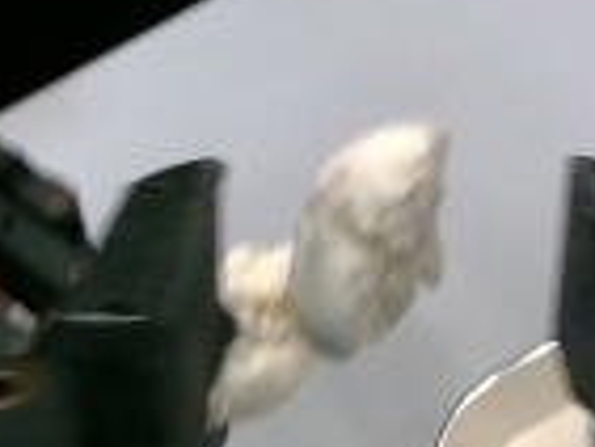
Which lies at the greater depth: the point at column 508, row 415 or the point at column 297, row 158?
the point at column 297, row 158
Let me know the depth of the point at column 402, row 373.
~281 millimeters
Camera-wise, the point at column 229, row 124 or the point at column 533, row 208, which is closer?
the point at column 533, row 208
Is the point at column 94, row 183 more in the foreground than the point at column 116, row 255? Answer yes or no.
no
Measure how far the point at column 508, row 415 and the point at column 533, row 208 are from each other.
~85 millimeters
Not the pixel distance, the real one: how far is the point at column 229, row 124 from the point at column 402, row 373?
~175 millimeters
